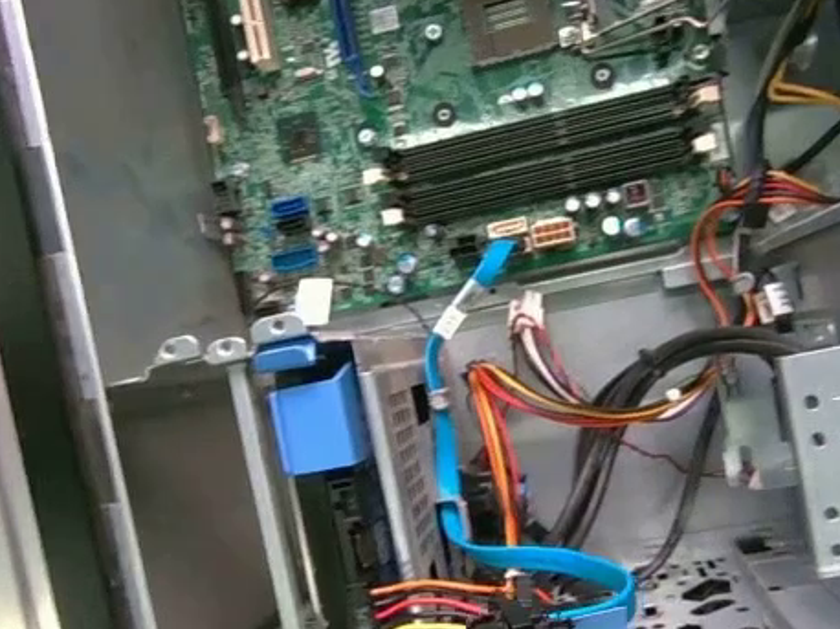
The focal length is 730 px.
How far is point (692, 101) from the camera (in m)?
0.314
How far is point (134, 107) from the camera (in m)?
0.312
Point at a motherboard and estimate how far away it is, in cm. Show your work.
Pixel: (422, 96)
Edges: (205, 126), (716, 77)
Apparent span = √((716 - 205)² + (126 - 77)²) = 513 px
Real span ≈ 24.5 cm
Distance from the camera = focal length × real span / apparent span = 730 × 24.5 / 513 = 34.9 cm
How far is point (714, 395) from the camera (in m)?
0.341
